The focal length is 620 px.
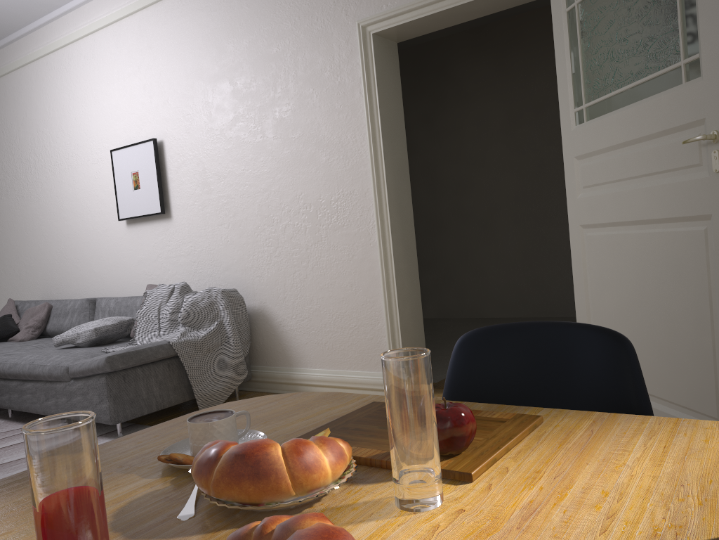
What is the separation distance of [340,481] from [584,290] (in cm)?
252

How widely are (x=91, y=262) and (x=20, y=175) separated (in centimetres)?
139

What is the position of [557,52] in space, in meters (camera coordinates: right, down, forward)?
(0.82, -1.03, 2.95)

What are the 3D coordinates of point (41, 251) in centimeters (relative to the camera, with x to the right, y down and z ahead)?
(-326, -18, 592)

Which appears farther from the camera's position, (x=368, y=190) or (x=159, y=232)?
(x=159, y=232)

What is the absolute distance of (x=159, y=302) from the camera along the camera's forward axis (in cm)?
417

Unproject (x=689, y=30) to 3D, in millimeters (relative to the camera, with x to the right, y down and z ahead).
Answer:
(1029, -808, 2096)

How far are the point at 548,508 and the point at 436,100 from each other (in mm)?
6999

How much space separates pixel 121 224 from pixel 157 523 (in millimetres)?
5025

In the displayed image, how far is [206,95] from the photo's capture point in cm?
444

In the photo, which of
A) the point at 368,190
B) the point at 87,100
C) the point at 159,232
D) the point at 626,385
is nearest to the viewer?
the point at 626,385

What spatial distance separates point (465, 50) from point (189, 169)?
3.70 metres

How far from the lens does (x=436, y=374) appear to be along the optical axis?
4.47 m

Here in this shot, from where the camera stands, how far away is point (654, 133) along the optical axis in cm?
231

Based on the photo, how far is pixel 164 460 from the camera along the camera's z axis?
725 mm

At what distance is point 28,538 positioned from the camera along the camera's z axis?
1.91 feet

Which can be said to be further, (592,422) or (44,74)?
(44,74)

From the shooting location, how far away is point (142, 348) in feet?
11.8

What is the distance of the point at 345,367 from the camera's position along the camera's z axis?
396 cm

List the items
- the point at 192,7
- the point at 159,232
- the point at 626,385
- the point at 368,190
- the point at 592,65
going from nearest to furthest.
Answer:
the point at 626,385 → the point at 592,65 → the point at 368,190 → the point at 192,7 → the point at 159,232

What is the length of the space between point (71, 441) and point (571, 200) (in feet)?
9.19

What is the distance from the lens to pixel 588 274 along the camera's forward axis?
291 centimetres
